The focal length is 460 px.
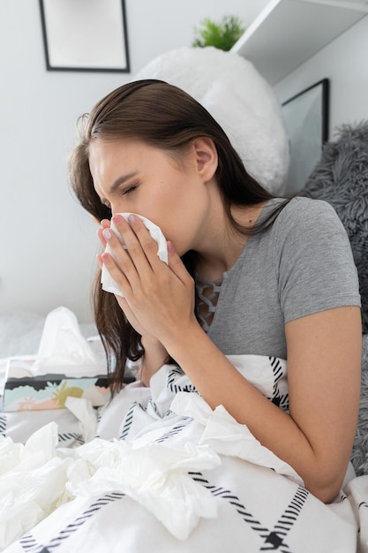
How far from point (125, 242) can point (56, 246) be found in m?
1.32

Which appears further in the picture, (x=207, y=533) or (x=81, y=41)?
(x=81, y=41)

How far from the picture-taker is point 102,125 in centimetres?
74

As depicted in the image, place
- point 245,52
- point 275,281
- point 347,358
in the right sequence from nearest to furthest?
point 347,358, point 275,281, point 245,52

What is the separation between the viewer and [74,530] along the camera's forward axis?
45cm

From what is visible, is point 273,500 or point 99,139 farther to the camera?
point 99,139

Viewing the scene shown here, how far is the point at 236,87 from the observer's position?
1.31 m

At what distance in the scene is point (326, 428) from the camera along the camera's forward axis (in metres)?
0.61

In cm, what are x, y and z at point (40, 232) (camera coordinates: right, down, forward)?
(-61, -19, 193)

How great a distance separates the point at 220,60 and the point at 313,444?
3.72ft

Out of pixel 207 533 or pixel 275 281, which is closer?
pixel 207 533

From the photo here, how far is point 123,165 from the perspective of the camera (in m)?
0.72

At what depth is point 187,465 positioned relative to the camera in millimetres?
503

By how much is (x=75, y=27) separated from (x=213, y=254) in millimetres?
1407

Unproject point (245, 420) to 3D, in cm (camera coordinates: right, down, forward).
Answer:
(8, 20, 62)

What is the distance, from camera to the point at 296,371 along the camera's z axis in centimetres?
64

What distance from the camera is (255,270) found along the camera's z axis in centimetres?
78

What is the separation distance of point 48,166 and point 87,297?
58 cm

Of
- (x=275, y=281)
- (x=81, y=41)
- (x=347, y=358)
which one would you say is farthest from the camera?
(x=81, y=41)

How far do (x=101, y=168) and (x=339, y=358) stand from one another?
461 mm

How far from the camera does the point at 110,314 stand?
3.31 feet

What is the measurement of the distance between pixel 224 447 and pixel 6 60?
1.81m

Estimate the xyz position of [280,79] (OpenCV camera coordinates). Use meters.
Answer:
(0.33, -0.68, 1.58)
